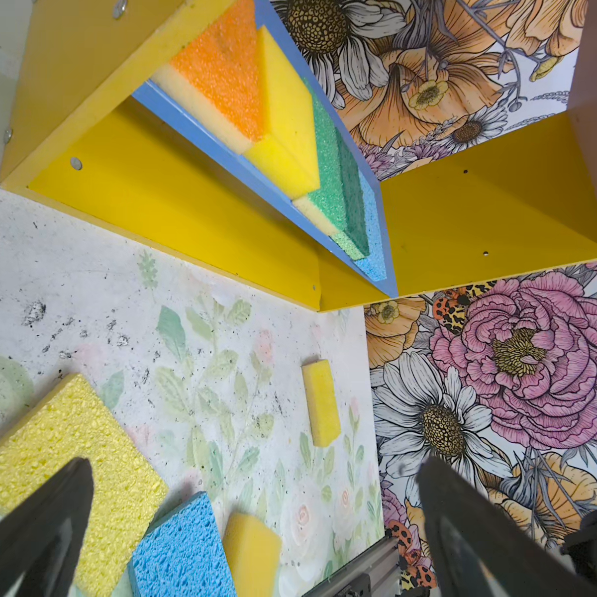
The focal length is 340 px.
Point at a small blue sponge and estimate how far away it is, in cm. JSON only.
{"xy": [178, 564], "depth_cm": 27.0}
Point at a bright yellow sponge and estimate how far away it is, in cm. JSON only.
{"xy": [251, 544], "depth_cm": 33.5}
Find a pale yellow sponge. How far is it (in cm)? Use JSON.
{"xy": [281, 154], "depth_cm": 21.7}
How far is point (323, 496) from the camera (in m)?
0.515
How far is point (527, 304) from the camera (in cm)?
73.9
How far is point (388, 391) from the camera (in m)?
0.847
